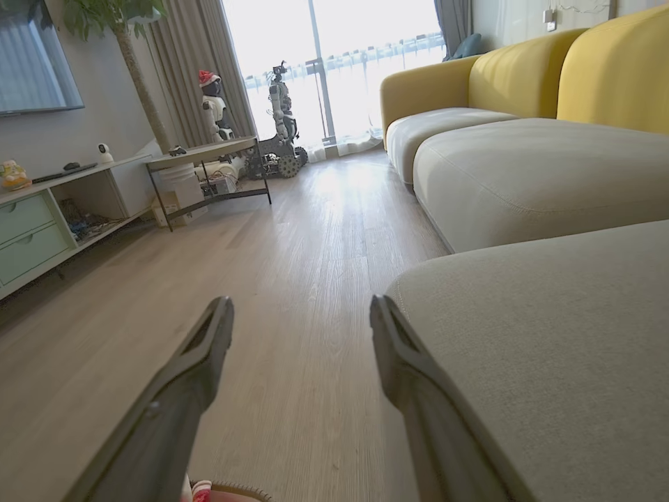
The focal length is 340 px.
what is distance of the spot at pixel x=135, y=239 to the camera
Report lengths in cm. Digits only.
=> 218.8
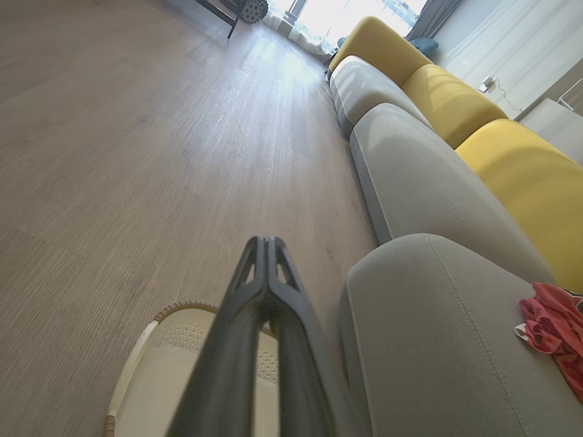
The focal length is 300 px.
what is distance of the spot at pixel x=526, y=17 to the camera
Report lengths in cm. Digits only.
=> 223.8
